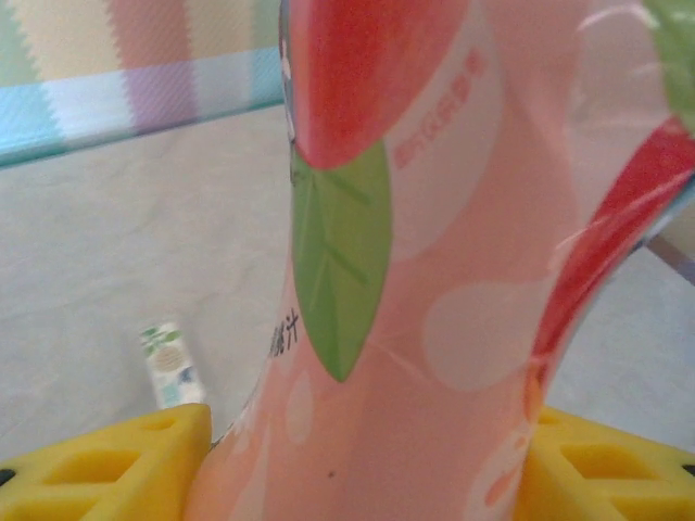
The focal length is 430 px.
Q1. Where along the depth axis is the surface at (x=674, y=471), counting from the camera?
A) 0.03m
B) 0.06m
A1. B

Q2. the surface at (x=624, y=437) further than 0.15m from cam
A) No
B) Yes
A2. A

Q3. distance from camera to the surface at (x=106, y=18)?
A) 0.47m
B) 0.14m
C) 0.25m
A3. A

Q4. What's the depth of the surface at (x=331, y=255) in this frame?
A) 0.03m
B) 0.06m
C) 0.02m
D) 0.11m
A4. B

Q5. Camera-to-surface at (x=482, y=200) range?
A) 0.02m
B) 0.05m
A5. B

Q6. Length of the straight line joining the surface at (x=331, y=255) and the surface at (x=482, y=200)?
A) 0.04m
B) 0.02m
A6. B

Q7. How far is the surface at (x=117, y=165) from where the picture was taken?
A) 0.53m
B) 1.07m
A7. A

